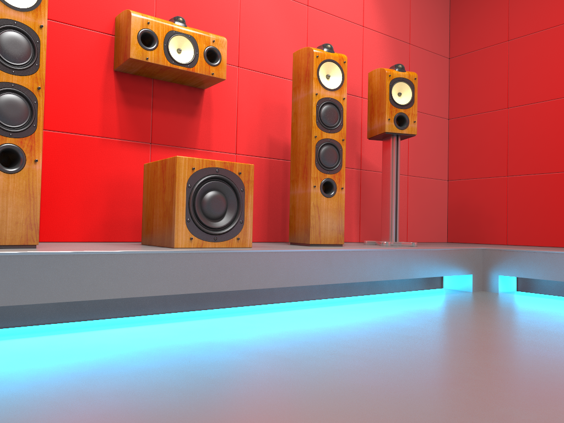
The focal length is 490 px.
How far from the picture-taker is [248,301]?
2.11m

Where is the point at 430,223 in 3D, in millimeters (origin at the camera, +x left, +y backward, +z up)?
(-1164, -3817, -93)

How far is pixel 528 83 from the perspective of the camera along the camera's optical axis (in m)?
3.46

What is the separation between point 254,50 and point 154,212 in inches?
50.8

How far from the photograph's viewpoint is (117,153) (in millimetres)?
2367

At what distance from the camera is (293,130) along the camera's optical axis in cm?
262

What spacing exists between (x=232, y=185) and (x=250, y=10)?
1.33m

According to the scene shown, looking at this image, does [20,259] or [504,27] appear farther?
[504,27]

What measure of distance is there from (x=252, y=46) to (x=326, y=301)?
1533 millimetres

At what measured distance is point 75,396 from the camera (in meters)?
0.96

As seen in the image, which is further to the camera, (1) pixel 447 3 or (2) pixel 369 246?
(1) pixel 447 3

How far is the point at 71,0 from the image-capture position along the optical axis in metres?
2.25

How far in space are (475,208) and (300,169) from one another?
1856 millimetres

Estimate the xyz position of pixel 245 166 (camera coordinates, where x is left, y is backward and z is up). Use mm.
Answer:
(154, -2082, 191)

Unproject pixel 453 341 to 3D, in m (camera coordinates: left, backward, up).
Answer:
(-0.53, -1.52, -0.40)

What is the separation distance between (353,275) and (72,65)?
1.61 metres

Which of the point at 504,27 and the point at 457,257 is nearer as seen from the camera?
the point at 457,257

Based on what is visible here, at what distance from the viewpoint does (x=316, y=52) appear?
246 centimetres

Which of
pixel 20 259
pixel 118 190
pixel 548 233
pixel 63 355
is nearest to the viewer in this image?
pixel 63 355

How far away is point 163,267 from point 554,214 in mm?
2762

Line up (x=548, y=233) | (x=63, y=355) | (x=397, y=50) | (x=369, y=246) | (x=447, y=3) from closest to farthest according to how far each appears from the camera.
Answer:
(x=63, y=355) < (x=369, y=246) < (x=548, y=233) < (x=397, y=50) < (x=447, y=3)

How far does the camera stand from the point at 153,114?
2.48m

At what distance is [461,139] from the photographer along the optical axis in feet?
12.7
